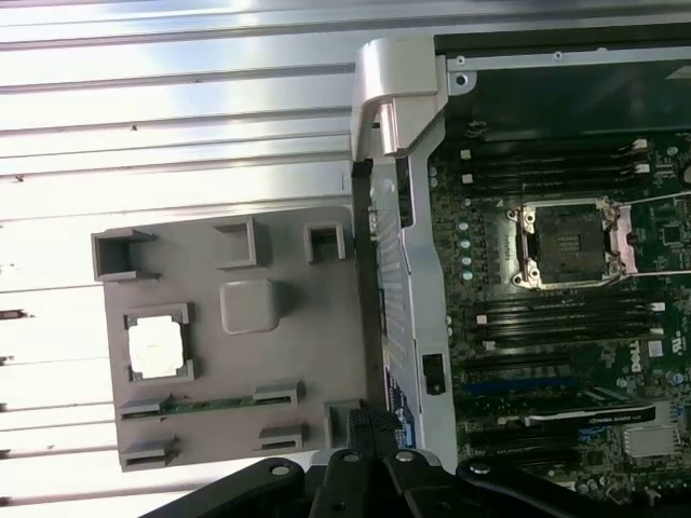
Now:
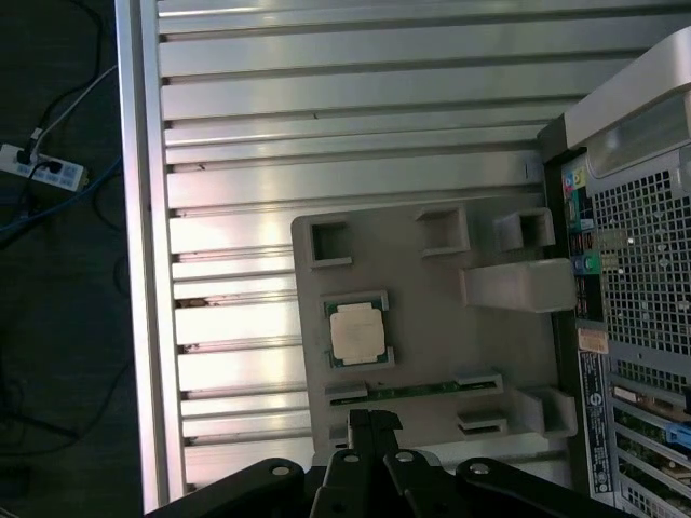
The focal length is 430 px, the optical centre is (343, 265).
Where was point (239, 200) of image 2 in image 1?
[54, 212]
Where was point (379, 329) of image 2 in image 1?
[178, 343]
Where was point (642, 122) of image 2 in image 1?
hidden
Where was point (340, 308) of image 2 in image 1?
[140, 321]
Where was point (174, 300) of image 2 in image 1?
out of view
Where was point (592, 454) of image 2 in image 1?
hidden
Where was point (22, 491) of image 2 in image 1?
out of view
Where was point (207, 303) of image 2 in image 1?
[23, 315]
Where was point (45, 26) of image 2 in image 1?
out of view
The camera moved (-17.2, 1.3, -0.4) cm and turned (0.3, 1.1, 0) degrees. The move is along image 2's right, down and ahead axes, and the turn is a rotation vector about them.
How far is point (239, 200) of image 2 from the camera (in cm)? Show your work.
In image 1: (54, 212)
Lens distortion: small
Corrected for the turn = (54, 212) rotated by (-0.3, -1.1, 0) degrees = (42, 214)
Disparity in x = 42 - 239 = -197 px
Pixels from centre = 42 - 343 = -301 px
Depth = (focal length * move right - pixels from centre * move ahead) / disparity = (430 * (-17.2) - (-301) * (-0.4)) / (-197) = (-7396 - 120.4) / (-197) = -7516.4 / (-197) = 38.2 cm
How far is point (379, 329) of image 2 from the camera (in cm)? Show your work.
In image 1: (178, 343)
Lens distortion: small
Corrected for the turn = (178, 343) rotated by (-0.3, -1.1, 0) degrees = (168, 346)
Disparity in x = 168 - 379 = -211 px
Pixels from centre = 168 - 343 = -175 px
Depth = (focal length * move right - pixels from centre * move ahead) / disparity = (430 * (-17.2) - (-175) * (-0.4)) / (-211) = (-7396 - 70) / (-211) = -7466 / (-211) = 35.4 cm
